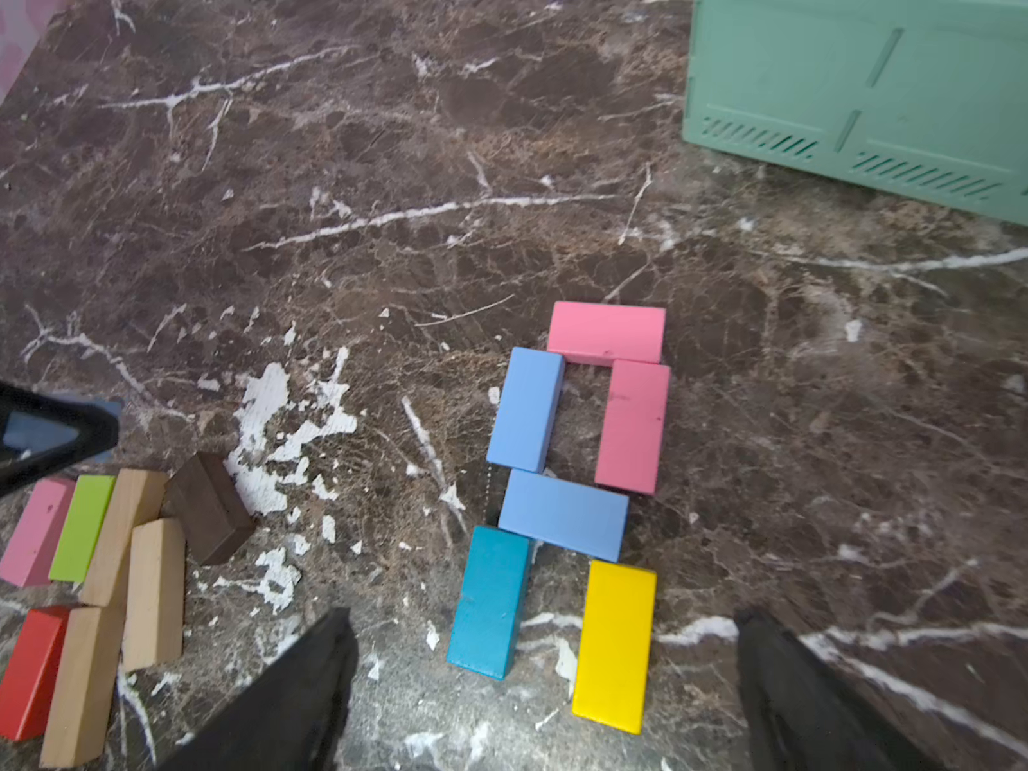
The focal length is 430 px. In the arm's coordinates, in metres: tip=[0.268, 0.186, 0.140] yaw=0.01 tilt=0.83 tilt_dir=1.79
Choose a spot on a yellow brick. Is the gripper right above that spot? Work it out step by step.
Yellow brick: pixel (615, 646)
Spot straight below the gripper: (600, 592)
Offset right in the picture ~ 0.006 m
Offset up in the picture ~ -0.020 m
Picture right, in the arm's axes = (cos(yaw), sin(yaw)) = (cos(0.01), sin(0.01)) = (1.000, 0.010)
Picture up, in the arm's axes = (-sin(yaw), cos(yaw)) = (-0.010, 1.000)
Move = offset right * picture right + offset up * picture up = 0.006 * (1.000, 0.010) + (-0.020) * (-0.010, 1.000) = (0.006, -0.020) m
New position = tip + move = (0.268, 0.186) + (0.006, -0.020) = (0.274, 0.166) m
Length of the move = sqrt(0.006**2 + (-0.020)**2) = 0.021 m
Lined up (within 0.02 m)? 0.021 >= 0.02, so no
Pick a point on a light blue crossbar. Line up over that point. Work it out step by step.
Light blue crossbar: pixel (561, 514)
Spot straight below the gripper: (600, 592)
Offset right in the picture ~ -0.018 m
Offset up in the picture ~ 0.032 m
Picture right, in the arm's axes = (cos(yaw), sin(yaw)) = (cos(0.01), sin(0.01)) = (1.000, 0.010)
Picture up, in the arm's axes = (-sin(yaw), cos(yaw)) = (-0.010, 1.000)
Move = offset right * picture right + offset up * picture up = -0.018 * (1.000, 0.010) + 0.032 * (-0.010, 1.000) = (-0.018, 0.032) m
New position = tip + move = (0.268, 0.186) + (-0.018, 0.032) = (0.250, 0.218) m
Length of the move = sqrt((-0.018)**2 + 0.032**2) = 0.037 m
Lined up before the move (within 0.02 m)? 0.037 >= 0.02, so no
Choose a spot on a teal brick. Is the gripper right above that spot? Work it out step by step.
Teal brick: pixel (490, 601)
Spot straight below the gripper: (600, 592)
Offset right in the picture ~ -0.053 m
Offset up in the picture ~ -0.004 m
Picture right, in the arm's axes = (cos(yaw), sin(yaw)) = (cos(0.01), sin(0.01)) = (1.000, 0.010)
Picture up, in the arm's axes = (-sin(yaw), cos(yaw)) = (-0.010, 1.000)
Move = offset right * picture right + offset up * picture up = -0.053 * (1.000, 0.010) + (-0.004) * (-0.010, 1.000) = (-0.053, -0.005) m
New position = tip + move = (0.268, 0.186) + (-0.053, -0.005) = (0.215, 0.181) m
Length of the move = sqrt((-0.053)**2 + (-0.005)**2) = 0.053 m
Lined up (within 0.02 m)? 0.053 >= 0.02, so no
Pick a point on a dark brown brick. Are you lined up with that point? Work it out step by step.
Dark brown brick: pixel (211, 508)
Spot straight below the gripper: (600, 592)
Offset right in the picture ~ -0.229 m
Offset up in the picture ~ 0.038 m
Picture right, in the arm's axes = (cos(yaw), sin(yaw)) = (cos(0.01), sin(0.01)) = (1.000, 0.010)
Picture up, in the arm's axes = (-sin(yaw), cos(yaw)) = (-0.010, 1.000)
Move = offset right * picture right + offset up * picture up = -0.229 * (1.000, 0.010) + 0.038 * (-0.010, 1.000) = (-0.229, 0.036) m
New position = tip + move = (0.268, 0.186) + (-0.229, 0.036) = (0.039, 0.222) m
Length of the move = sqrt((-0.229)**2 + 0.036**2) = 0.232 m
Lined up (within 0.02 m)? 0.232 >= 0.02, so no
